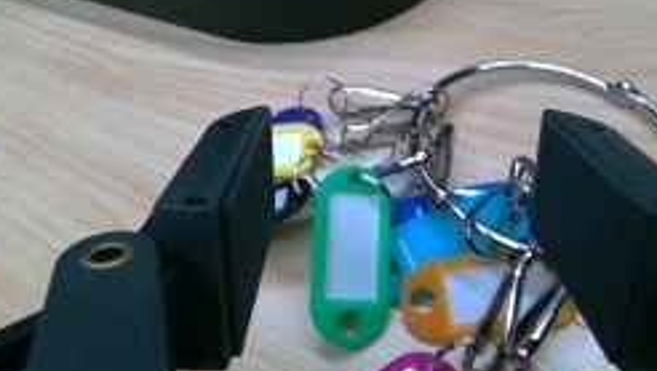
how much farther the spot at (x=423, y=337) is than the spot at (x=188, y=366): 7 cm
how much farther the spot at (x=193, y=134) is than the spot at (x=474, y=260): 6 cm
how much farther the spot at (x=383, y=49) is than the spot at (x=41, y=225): 3 cm
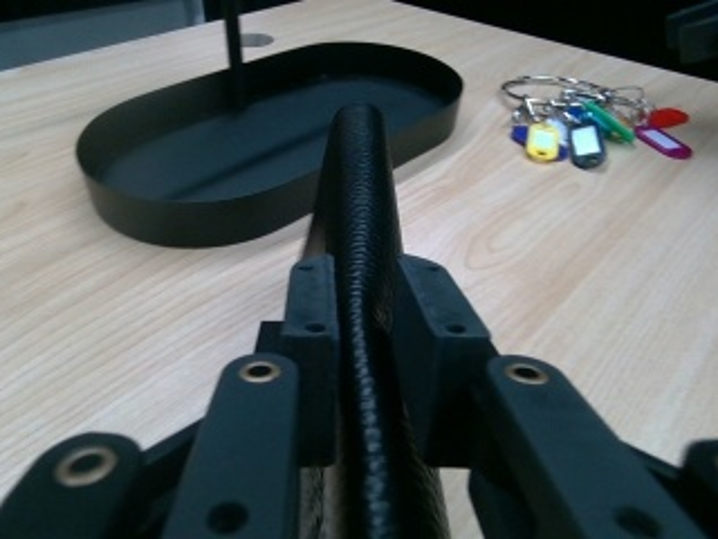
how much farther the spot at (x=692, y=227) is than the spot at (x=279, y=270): 5 cm
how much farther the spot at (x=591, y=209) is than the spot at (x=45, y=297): 9 cm
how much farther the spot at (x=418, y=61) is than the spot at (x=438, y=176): 9 cm
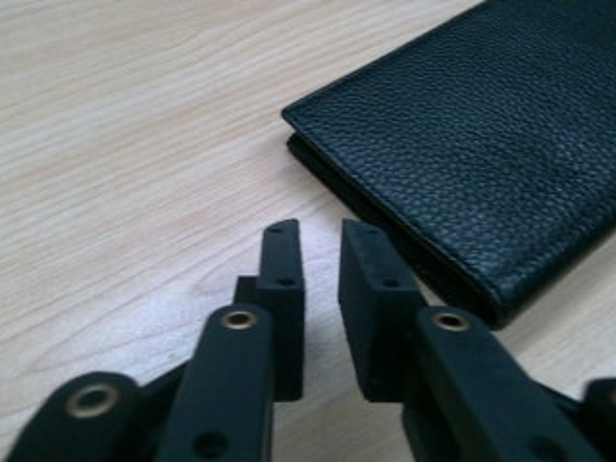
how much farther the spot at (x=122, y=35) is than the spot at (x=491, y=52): 4 cm
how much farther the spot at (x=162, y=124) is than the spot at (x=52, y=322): 5 cm
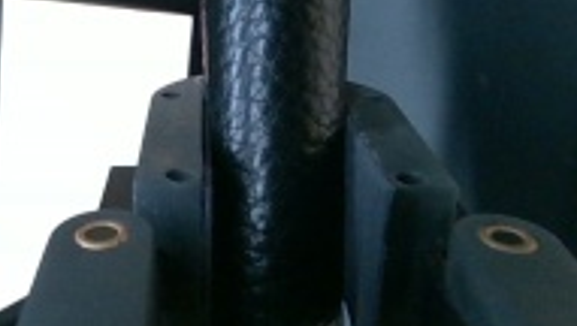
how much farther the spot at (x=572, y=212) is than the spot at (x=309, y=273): 10 cm
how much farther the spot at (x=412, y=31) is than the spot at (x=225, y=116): 12 cm
